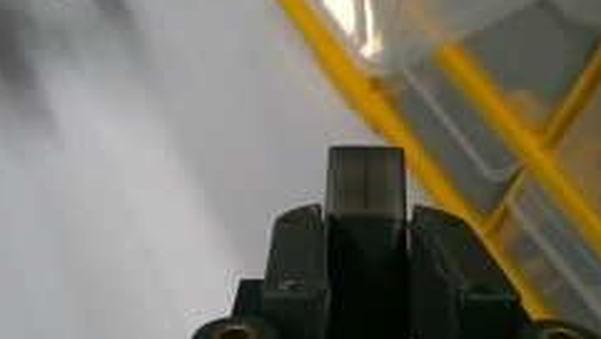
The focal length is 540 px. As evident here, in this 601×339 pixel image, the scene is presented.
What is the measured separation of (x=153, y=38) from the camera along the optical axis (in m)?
0.421

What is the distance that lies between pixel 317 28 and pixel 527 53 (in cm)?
19.1

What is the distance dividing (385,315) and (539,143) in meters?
0.168

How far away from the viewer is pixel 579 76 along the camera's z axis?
7.74 inches

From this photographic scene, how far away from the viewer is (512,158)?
0.251 meters

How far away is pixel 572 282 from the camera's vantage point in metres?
0.247

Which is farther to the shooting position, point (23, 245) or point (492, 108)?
point (23, 245)

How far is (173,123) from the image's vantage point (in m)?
0.383

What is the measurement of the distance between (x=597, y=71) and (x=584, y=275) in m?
0.101

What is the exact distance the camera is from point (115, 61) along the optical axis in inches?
16.31

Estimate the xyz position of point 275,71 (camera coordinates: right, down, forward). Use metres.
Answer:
(-0.018, -0.071, 0.399)

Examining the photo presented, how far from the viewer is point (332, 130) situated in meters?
0.372

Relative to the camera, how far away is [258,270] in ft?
1.073

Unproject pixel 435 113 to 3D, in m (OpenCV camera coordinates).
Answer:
(0.075, -0.031, 0.302)

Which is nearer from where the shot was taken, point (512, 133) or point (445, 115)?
point (512, 133)

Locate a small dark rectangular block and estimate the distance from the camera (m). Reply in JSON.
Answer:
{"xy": [365, 285], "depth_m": 0.089}

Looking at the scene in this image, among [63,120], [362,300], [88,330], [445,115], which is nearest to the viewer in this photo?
[362,300]

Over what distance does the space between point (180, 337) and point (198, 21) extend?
24.2cm
